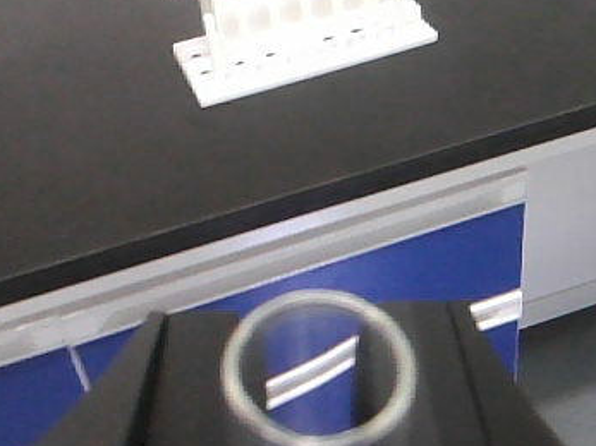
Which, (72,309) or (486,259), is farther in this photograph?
(486,259)

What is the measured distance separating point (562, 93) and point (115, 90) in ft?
1.206

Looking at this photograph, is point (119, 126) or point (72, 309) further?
point (119, 126)

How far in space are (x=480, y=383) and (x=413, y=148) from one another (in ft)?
1.707

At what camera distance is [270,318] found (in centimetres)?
10.4

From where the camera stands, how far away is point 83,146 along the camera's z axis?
0.664 meters

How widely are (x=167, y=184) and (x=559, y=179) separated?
2.643 ft

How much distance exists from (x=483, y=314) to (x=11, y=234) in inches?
16.90

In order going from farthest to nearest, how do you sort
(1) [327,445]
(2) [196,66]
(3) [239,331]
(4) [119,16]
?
(4) [119,16]
(2) [196,66]
(3) [239,331]
(1) [327,445]

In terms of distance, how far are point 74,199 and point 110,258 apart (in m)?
0.064

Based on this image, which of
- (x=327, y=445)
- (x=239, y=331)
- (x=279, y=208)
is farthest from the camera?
(x=279, y=208)

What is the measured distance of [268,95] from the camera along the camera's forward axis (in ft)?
2.265

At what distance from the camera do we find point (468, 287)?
2.505 feet

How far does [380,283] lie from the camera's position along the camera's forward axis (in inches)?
28.42

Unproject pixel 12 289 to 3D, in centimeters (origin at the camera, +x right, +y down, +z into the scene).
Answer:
(-18.7, 4.3, 56.6)

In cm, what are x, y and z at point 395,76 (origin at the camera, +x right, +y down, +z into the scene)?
(8.1, -12.1, 69.3)

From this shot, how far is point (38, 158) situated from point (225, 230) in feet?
0.561

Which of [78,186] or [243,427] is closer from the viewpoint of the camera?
[243,427]

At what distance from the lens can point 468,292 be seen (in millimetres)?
771

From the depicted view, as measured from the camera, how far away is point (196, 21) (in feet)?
2.631

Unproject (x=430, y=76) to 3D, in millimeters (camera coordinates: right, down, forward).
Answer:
(109, -121, 687)

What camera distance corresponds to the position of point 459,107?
0.649 m

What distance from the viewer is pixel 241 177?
614 millimetres
